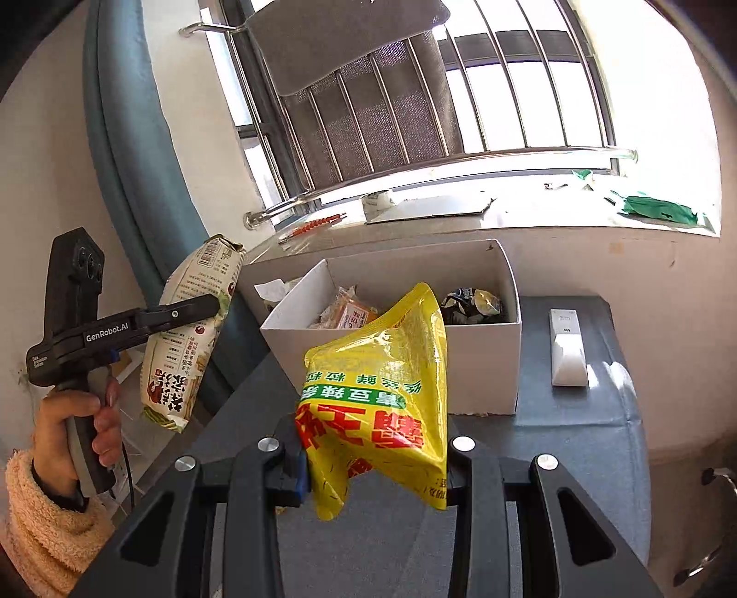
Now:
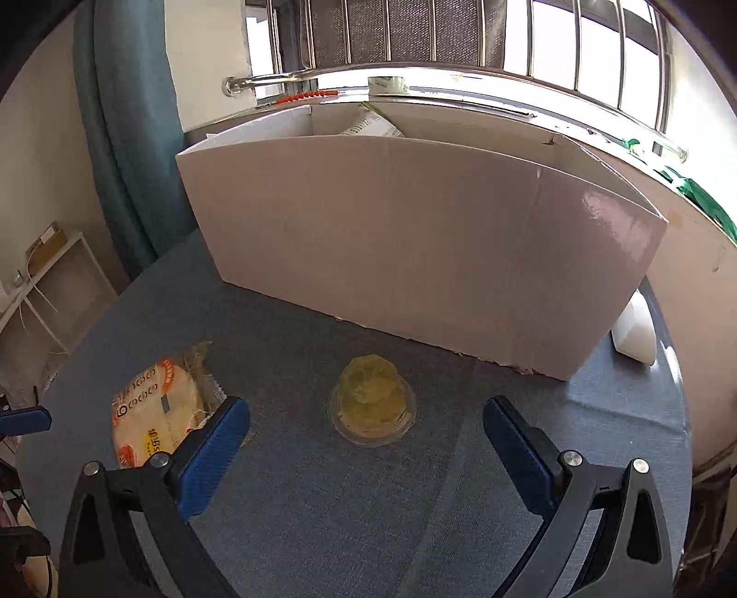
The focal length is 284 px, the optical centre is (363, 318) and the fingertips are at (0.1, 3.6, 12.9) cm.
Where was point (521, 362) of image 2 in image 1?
[479, 410]
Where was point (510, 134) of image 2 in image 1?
[462, 252]
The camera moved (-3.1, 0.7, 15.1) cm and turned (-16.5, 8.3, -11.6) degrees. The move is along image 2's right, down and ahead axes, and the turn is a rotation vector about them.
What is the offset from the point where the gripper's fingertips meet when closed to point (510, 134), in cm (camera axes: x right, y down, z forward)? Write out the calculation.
Same point in image 1: (462, 252)
Lens distortion: too large to triangulate
Depth by eye ≈ 20.6 cm
Right of the camera ≈ 14.4 cm
Down from the camera ≈ -18.0 cm
From the fingertips = (right, down, depth) - fingertips = (14.4, -18.0, 20.6) - (0.1, 3.6, 12.9) = (14.3, -21.6, 7.7) cm
Would closing now pinch that exact spot? no
